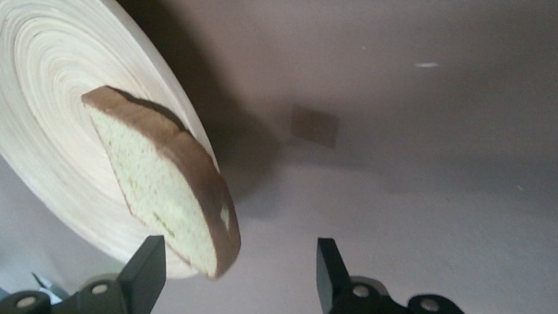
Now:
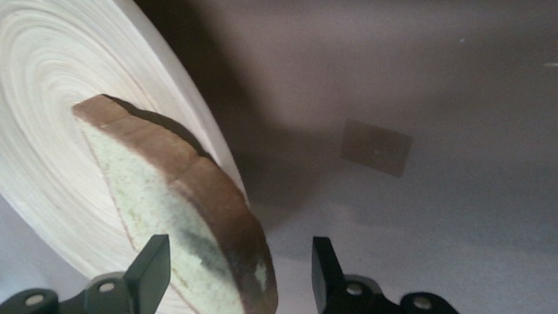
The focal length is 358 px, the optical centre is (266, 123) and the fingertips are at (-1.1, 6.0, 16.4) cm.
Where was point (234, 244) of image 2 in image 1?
[204, 193]
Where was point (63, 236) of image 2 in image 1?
[69, 208]
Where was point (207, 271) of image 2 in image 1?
[187, 217]
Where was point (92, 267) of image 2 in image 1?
[95, 234]
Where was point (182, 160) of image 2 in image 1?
[168, 134]
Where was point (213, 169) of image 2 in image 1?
[190, 140]
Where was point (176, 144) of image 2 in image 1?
[163, 122]
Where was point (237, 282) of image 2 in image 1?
[207, 220]
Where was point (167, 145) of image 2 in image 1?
[156, 123]
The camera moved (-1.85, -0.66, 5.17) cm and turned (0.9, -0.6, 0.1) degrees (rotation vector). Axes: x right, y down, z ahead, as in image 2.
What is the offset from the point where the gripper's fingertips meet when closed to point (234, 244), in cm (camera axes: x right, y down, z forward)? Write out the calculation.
Same point in image 1: (204, 193)
Lens distortion: small
Corrected for the turn = (204, 193) rotated by (-0.9, 0.6, -0.1) degrees = (208, 199)
Shift in y = 199 - 244 = -45 px
Pixels from centre = 199 - 123 = 76 px
Depth = (focal length * move down - pixels from centre * move ahead) / shift = (358 * (-0.66) - 76 * 5.17) / (-45) = (-236.28 - 392.92) / (-45) = -629.2 / (-45) = 14.0 cm
Right of the camera = (x - centre x) * depth / focal length = (234 - 266) * 14.0 / 358 = -1.3 cm
Down from the camera = (y - centre y) * depth / focal length = (244 - 123) * 14.0 / 358 = 4.7 cm
Offset = (right, down, depth) - fingertips = (-1.3, 4.7, 14.0) - (-1.1, 6.0, 16.4) = (-0.2, -1.3, -2.4) cm
Would closing now pinch that exact spot? maybe
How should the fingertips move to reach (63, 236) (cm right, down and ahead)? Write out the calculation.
Same point in image 1: (69, 208)
Lens distortion: small
Corrected for the turn = (69, 208) rotated by (-0.9, 0.6, -0.1) degrees = (73, 214)
Shift in y = 214 - 236 = -22 px
Pixels from centre = 214 - 123 = 91 px
Depth = (focal length * move down - pixels from centre * move ahead) / shift = (358 * (-0.66) - 91 * 5.17) / (-22) = (-236.28 - 470.47) / (-22) = -706.75 / (-22) = 32.1 cm
Right of the camera: about -18.5 cm
Down from the camera: about 10.2 cm
Offset = (right, down, depth) - fingertips = (-18.5, 10.2, 32.1) - (-1.1, 6.0, 16.4) = (-17.4, 4.2, 15.7) cm
Would closing now pinch that exact spot? no
